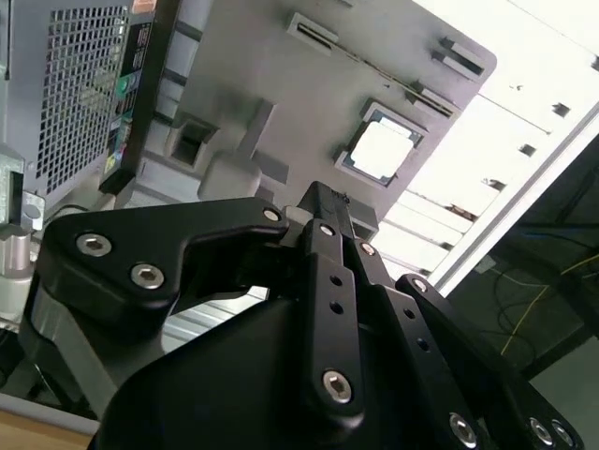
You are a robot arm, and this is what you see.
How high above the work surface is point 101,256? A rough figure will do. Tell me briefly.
It's 0.27 metres up.
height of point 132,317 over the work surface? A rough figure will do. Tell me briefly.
Its height is 0.28 metres.
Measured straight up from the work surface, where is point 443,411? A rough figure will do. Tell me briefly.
It's 0.29 metres up.
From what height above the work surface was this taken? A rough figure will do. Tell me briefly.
The camera is at 0.33 metres.
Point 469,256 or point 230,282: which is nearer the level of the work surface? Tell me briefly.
Point 469,256 is lower.
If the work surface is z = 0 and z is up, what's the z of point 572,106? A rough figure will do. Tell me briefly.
Its height is 0.00 metres.
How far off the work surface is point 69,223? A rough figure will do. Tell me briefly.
Its height is 0.26 metres.
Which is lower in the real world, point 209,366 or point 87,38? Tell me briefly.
It's point 87,38.
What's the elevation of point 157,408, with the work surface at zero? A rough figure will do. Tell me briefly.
It's 0.30 metres up.
